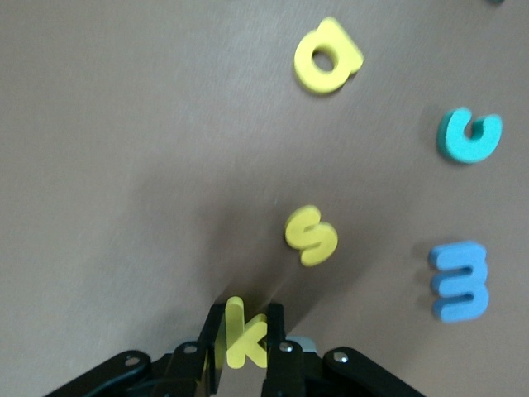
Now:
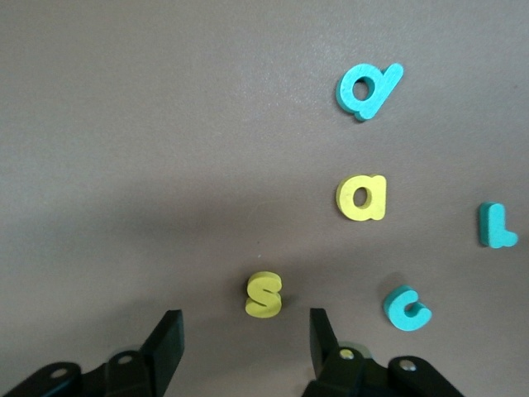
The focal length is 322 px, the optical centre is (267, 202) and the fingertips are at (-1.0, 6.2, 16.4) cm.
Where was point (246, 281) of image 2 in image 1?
[284, 234]
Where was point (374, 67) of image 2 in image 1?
out of view
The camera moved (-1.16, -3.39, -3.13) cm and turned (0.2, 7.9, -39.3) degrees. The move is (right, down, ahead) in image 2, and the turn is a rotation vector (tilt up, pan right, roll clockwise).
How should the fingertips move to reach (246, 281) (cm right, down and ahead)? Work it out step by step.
In image 1: (284, 234)
Lens distortion: small
Without the rotation = (284, 234) rotated by (-0.2, -7.9, 39.3) degrees = (218, 224)
Parallax in y = 224 - 281 = -57 px
Pixels from centre = 224 - 202 = 22 px
Depth = (focal length * move down - pixels from centre * move ahead) / parallax = (322 * (-3.39) - 22 * (-3.13)) / (-57) = (-1091.58 - (-68.86)) / (-57) = -1022.72 / (-57) = 17.9 cm
Right of the camera = (x - centre x) * depth / focal length = (246 - 267) * 17.9 / 322 = -1.2 cm
Down from the camera = (y - centre y) * depth / focal length = (281 - 202) * 17.9 / 322 = 4.4 cm
From the fingertips = (right, down, depth) - fingertips = (-1.2, 4.4, 17.9) - (-1.0, 6.2, 16.4) = (-0.2, -1.8, 1.5) cm
Between the fingers? no
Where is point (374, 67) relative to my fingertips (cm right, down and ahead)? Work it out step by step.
In image 1: out of view, so can't triangulate
Depth by eye: about 15.8 cm
Right of the camera = (x - centre x) * depth / focal length = (374 - 267) * 15.8 / 322 = 5.3 cm
Down from the camera = (y - centre y) * depth / focal length = (67 - 202) * 15.8 / 322 = -6.6 cm
From the fingertips = (right, down, depth) - fingertips = (5.3, -6.6, 15.8) - (-1.0, 6.2, 16.4) = (6.3, -12.8, -0.6) cm
Between the fingers? no
